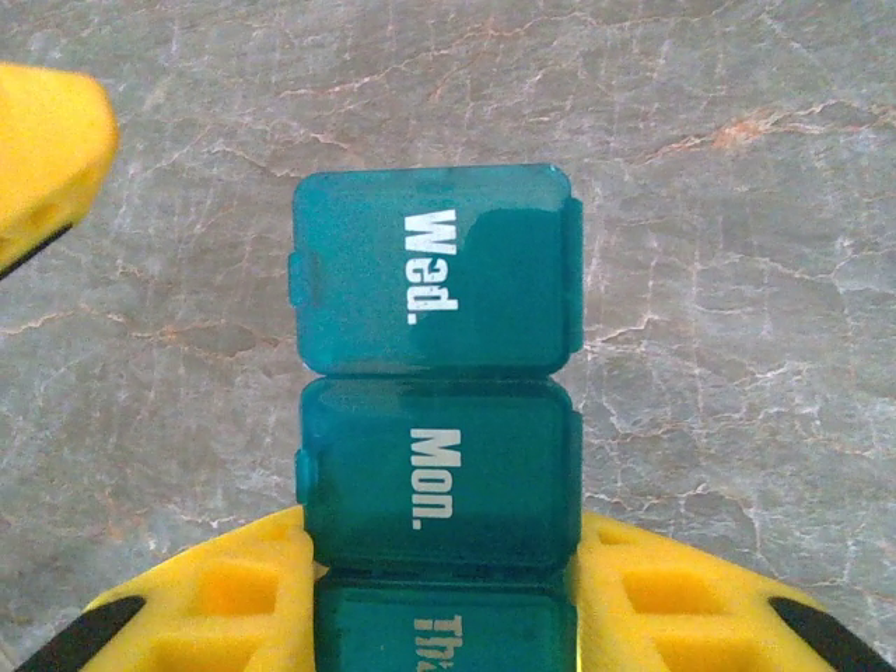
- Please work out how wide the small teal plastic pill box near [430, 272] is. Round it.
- 0.03 m.
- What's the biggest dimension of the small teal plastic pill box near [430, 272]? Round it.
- 0.04 m.
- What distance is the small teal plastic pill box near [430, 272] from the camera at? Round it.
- 0.07 m.
